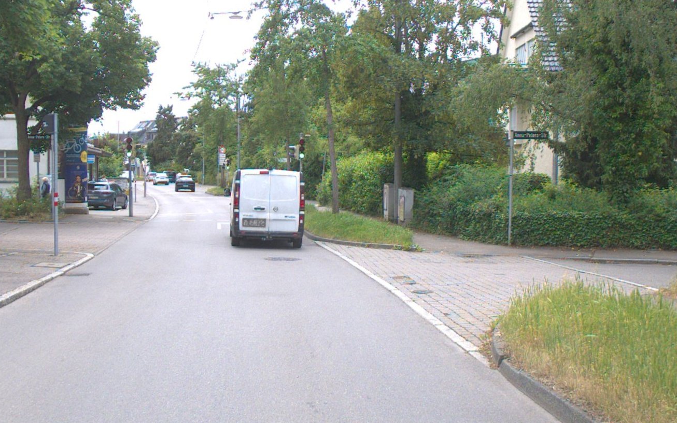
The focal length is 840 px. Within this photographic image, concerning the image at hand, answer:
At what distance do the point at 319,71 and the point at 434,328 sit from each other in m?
20.9

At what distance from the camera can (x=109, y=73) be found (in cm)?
3144

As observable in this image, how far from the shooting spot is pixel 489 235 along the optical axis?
2391 centimetres

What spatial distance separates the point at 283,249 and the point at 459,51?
1481 centimetres

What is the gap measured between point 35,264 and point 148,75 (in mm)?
17690

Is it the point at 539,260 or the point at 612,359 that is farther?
the point at 539,260

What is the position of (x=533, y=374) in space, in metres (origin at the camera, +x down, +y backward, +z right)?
(1.25, -6.82, 1.56)

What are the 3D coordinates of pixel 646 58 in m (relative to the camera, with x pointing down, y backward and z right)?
(-3.30, -19.22, 6.97)

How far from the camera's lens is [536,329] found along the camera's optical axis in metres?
7.56

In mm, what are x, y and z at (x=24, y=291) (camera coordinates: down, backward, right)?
(1116, -12094, -4607)

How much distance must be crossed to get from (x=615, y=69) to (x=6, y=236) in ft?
57.0

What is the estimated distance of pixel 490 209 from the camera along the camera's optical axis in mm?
23710

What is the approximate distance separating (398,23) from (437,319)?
77.6ft

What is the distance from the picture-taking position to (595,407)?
5557 mm

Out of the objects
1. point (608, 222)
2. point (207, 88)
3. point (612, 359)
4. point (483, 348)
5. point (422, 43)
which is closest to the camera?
point (612, 359)

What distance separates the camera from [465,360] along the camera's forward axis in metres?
7.78

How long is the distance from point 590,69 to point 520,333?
17.6 metres

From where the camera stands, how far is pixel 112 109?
3265 centimetres

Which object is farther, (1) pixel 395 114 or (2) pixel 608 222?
(1) pixel 395 114

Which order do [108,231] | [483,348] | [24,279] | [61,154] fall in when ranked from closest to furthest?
1. [483,348]
2. [24,279]
3. [108,231]
4. [61,154]

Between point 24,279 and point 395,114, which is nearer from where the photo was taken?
point 24,279

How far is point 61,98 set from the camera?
32.6 m

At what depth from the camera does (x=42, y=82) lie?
30.2 metres
